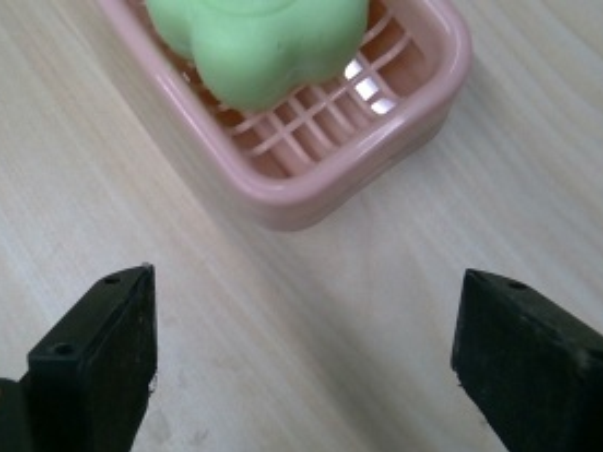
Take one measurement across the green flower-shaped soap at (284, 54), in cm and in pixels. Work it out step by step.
True size ≈ 5.2 cm
Edges: (178, 54), (352, 54)
Apparent size = 352 - 178 = 174 px
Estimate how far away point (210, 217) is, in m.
0.172
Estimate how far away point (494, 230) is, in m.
0.162
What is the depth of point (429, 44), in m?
0.146
